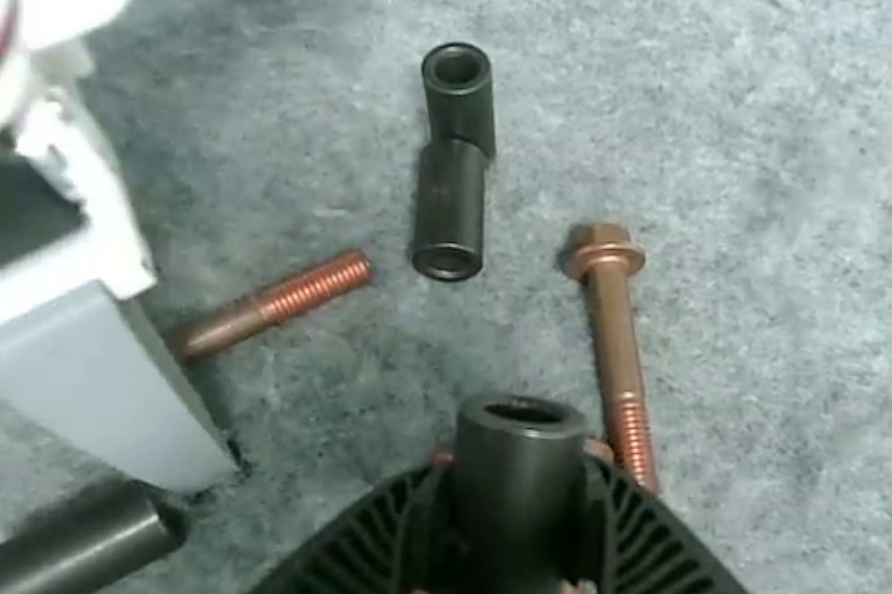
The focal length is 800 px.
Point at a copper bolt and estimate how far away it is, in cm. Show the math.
Location: (605, 256)
Endpoints: (602, 223), (615, 452)
Apparent size = sqrt((615 - 602)^2 + (452 - 223)^2) = 229 px
Physical size ≈ 5.8 cm
Distance = focal length * physical size / apparent size = 800 * 5.8 / 229 = 20.3 cm
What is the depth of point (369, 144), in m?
0.226
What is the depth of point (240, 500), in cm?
17.7
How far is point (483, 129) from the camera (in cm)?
21.2
